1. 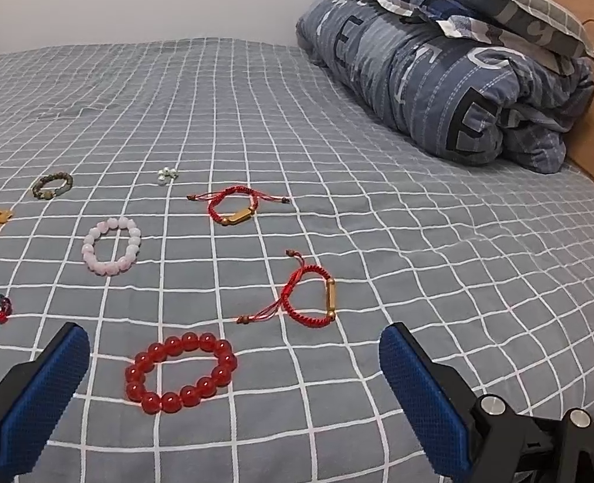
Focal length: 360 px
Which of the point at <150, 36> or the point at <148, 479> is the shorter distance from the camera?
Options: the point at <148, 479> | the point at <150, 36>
the point at <148, 479>
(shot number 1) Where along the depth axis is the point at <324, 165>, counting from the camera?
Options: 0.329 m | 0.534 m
0.534 m
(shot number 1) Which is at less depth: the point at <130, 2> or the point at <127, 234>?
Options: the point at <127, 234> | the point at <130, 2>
the point at <127, 234>
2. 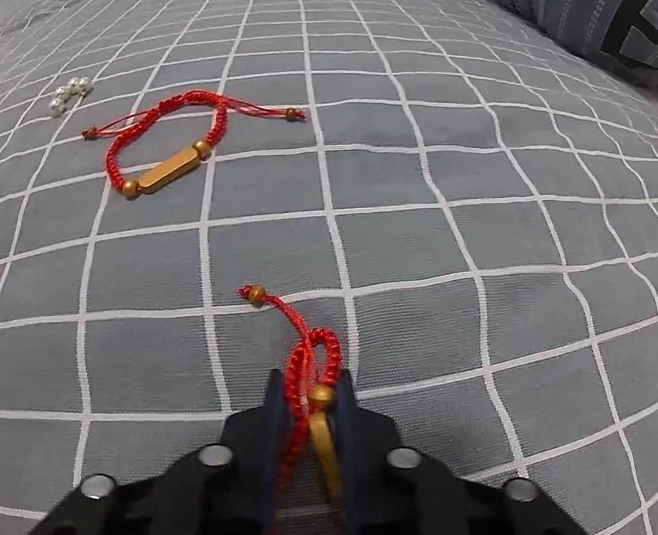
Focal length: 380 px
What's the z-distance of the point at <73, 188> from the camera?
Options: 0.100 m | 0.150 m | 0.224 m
0.150 m
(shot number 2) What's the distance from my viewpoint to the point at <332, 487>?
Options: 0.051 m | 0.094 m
0.094 m
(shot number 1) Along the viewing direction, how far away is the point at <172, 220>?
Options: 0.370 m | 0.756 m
0.370 m
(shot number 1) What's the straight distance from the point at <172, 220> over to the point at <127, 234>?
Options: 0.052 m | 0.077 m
0.052 m
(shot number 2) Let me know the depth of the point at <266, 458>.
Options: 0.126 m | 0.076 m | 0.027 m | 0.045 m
0.076 m
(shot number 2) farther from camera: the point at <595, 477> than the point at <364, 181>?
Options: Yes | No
No
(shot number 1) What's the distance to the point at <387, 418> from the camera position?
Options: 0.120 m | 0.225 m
0.225 m
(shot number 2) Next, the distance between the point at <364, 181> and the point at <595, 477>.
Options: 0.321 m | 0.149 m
0.149 m
